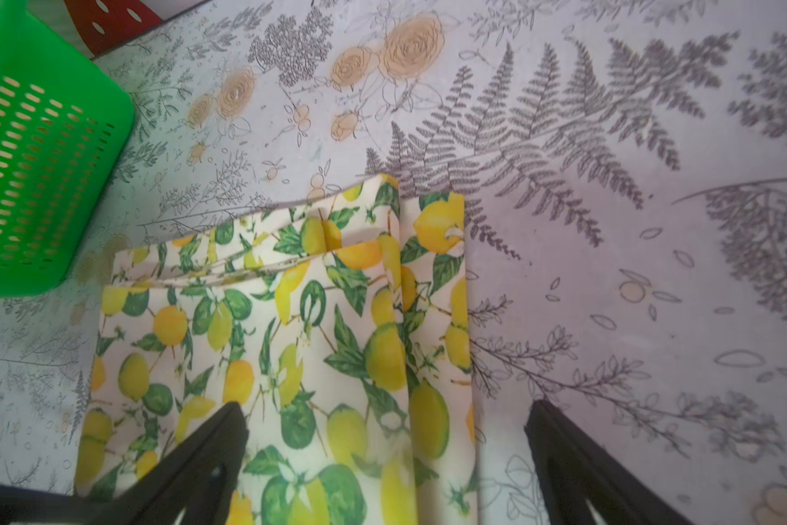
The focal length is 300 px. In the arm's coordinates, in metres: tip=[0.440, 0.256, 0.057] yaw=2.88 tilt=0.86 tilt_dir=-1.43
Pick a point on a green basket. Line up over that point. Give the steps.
Green basket: pixel (48, 116)
Going straight down, the gripper lands at: (426, 404)
Gap right in the image: about -0.279 m
Gap up in the image: about 0.181 m
Image right, in the arm's axes = (cos(yaw), sin(yaw)) = (cos(2.88), sin(2.88)) = (-0.966, 0.259)
Image up, in the arm's axes = (-sin(yaw), cos(yaw)) = (-0.259, -0.966)
Move = gap right * image right + gap up * image up = -0.279 * (-0.966, 0.259) + 0.181 * (-0.259, -0.966) = (0.223, -0.247) m
Goal = tip + move = (0.440, 0.256) + (0.223, -0.247) = (0.663, 0.009) m
Length of the move = sqrt(0.223^2 + (-0.247)^2) = 0.333 m
Lined up to begin with (within 0.02 m)? 0.333 >= 0.02, so no
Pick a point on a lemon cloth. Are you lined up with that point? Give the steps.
Lemon cloth: pixel (304, 317)
Going straight down, the gripper lands at: (426, 404)
Gap right in the image: about -0.054 m
Gap up in the image: about 0.034 m
Image right, in the arm's axes = (cos(yaw), sin(yaw)) = (cos(2.88), sin(2.88)) = (-0.966, 0.259)
Image up, in the arm's axes = (-sin(yaw), cos(yaw)) = (-0.259, -0.966)
Move = gap right * image right + gap up * image up = -0.054 * (-0.966, 0.259) + 0.034 * (-0.259, -0.966) = (0.043, -0.047) m
Goal = tip + move = (0.440, 0.256) + (0.043, -0.047) = (0.483, 0.209) m
Length of the move = sqrt(0.043^2 + (-0.047)^2) = 0.064 m
Lined up (within 0.02 m)? 0.064 >= 0.02, so no
